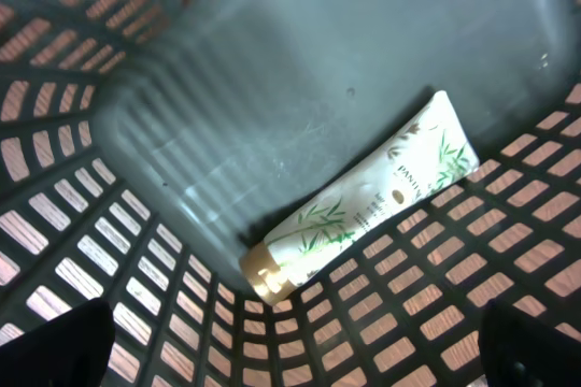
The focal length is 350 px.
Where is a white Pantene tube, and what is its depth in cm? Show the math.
Pixel: (424, 159)
Edges: (259, 295), (461, 127)
Size in the image = sqrt((461 - 259)^2 + (295 - 127)^2) = 263 px
Real size: about 21.0 cm
Distance from the camera = focal length * real size / size in the image = 350 * 21.0 / 263 = 27.9 cm
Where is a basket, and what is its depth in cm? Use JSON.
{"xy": [91, 177], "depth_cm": 23.0}
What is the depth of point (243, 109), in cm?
27.3
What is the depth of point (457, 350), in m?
0.202
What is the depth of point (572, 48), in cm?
28.3
